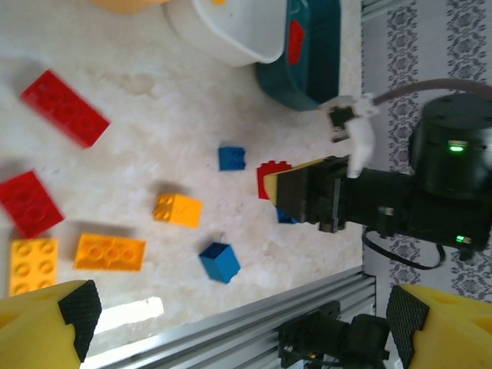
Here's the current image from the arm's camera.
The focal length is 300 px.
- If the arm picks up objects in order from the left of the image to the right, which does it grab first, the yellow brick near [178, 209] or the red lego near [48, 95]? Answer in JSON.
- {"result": "the red lego"}
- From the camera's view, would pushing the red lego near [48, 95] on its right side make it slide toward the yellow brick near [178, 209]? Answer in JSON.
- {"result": "no"}
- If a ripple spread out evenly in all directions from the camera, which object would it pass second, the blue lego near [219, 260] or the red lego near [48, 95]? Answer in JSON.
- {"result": "the blue lego"}
